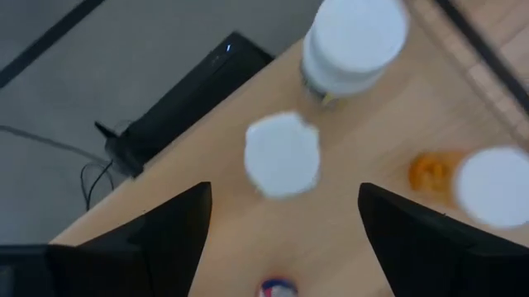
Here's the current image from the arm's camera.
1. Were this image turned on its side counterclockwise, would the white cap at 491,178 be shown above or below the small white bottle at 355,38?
Above
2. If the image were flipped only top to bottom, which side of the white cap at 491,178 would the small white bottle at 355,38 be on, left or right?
Left
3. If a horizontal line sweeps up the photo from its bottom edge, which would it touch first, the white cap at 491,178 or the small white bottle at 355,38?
The white cap
